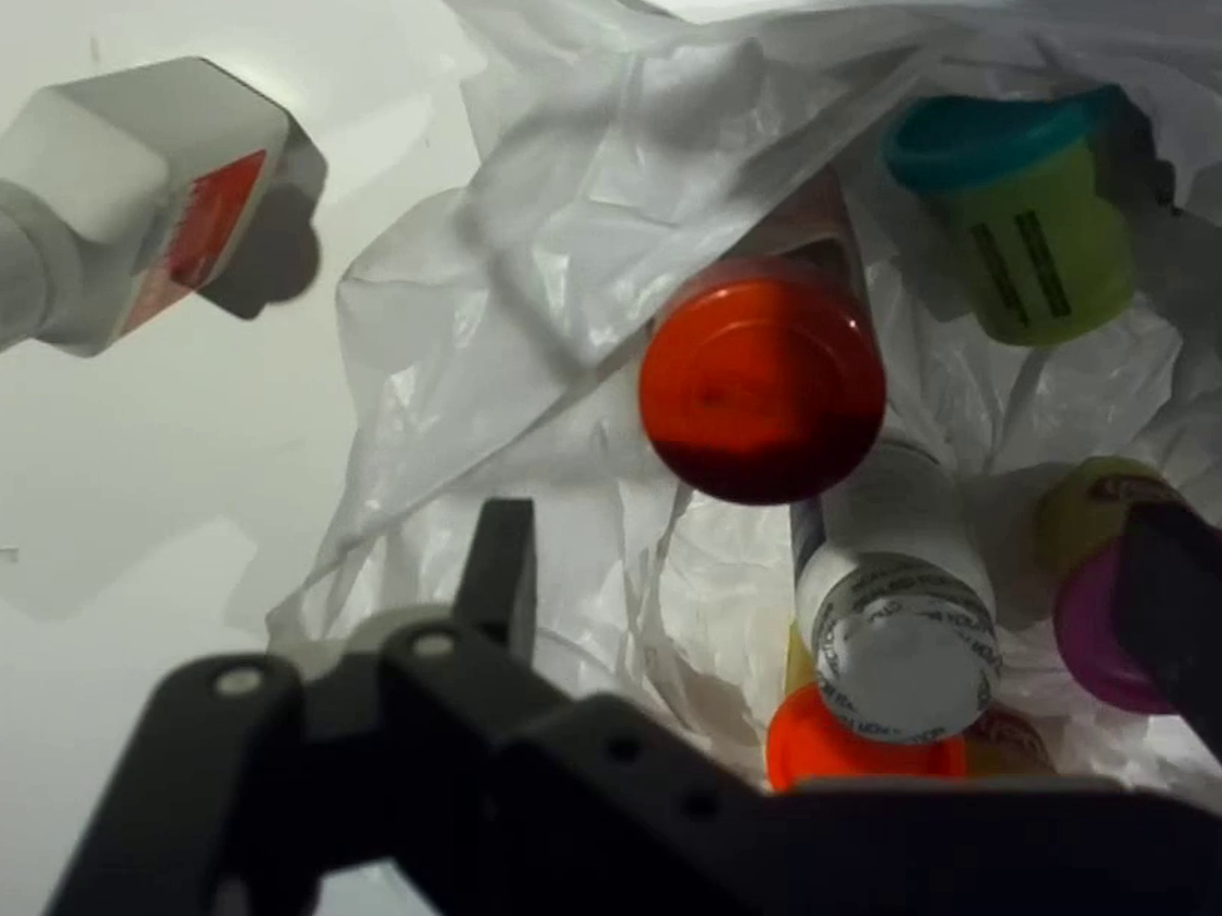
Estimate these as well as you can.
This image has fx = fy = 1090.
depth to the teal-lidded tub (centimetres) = 24
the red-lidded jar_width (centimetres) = 4
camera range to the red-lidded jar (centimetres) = 19
